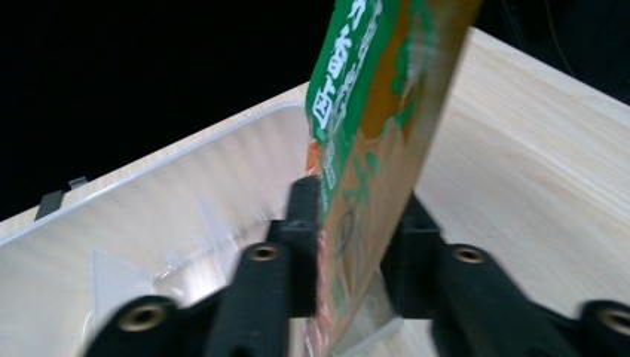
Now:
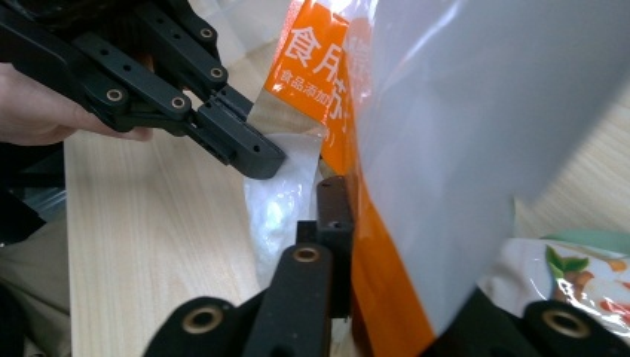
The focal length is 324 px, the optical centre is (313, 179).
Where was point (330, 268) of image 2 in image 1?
on the gripper
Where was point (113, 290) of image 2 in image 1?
out of view
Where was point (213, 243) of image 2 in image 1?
out of view
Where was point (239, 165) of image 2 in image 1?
moved
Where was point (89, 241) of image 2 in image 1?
out of view
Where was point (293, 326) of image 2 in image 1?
on the gripper
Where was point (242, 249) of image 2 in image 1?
out of view
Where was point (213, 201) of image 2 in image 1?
out of view
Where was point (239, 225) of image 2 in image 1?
out of view
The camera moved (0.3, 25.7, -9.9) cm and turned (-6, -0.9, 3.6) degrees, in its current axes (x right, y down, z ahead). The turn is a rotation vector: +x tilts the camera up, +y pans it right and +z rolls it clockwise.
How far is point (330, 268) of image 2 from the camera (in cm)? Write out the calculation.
Match in image 1: it moves with the camera, so can't triangulate
Depth ≈ 6.7 cm
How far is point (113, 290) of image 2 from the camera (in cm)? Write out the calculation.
Match in image 1: out of view, so can't triangulate
Depth ≈ 20.6 cm
